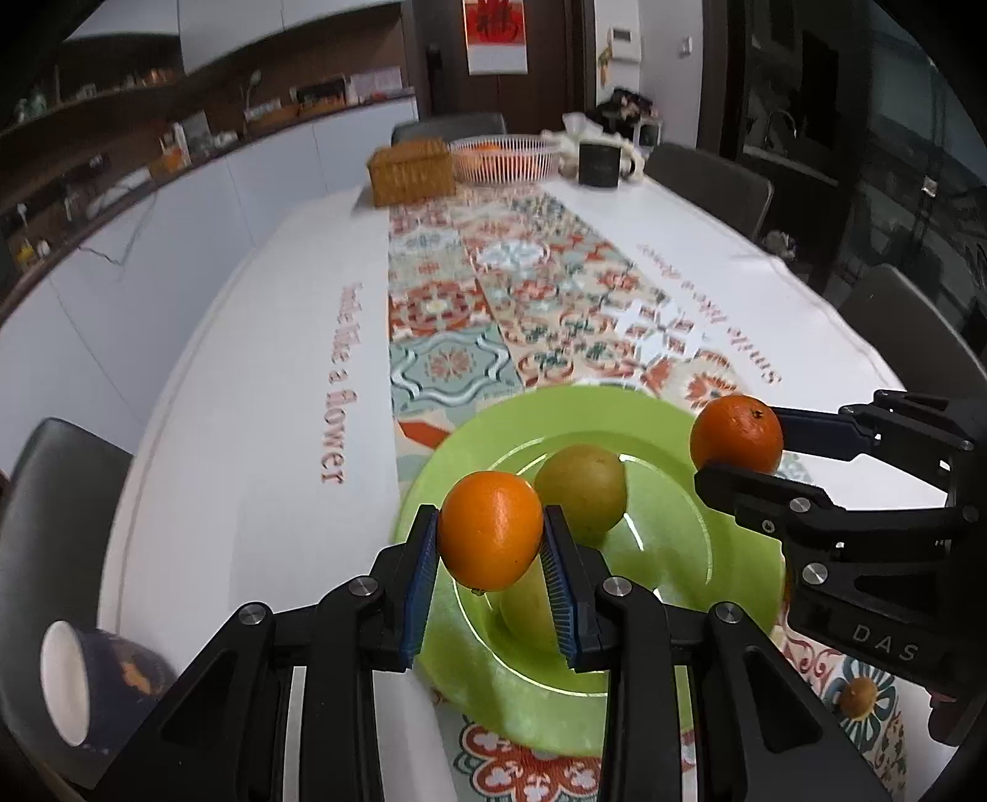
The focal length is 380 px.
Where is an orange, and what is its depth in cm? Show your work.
Position in the image: (491, 511)
Endpoints: (438, 524), (540, 538)
Size in the image = √((540 − 438)² + (538 − 524)²) = 103 px
Physical size ≈ 2.8 cm
Depth = focal length × physical size / size in the image = 380 × 2.8 / 103 = 10.3 cm
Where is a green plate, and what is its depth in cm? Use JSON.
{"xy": [683, 549], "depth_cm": 18.6}
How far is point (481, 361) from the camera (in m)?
0.305
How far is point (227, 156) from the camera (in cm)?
106.9
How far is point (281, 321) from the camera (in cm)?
37.9
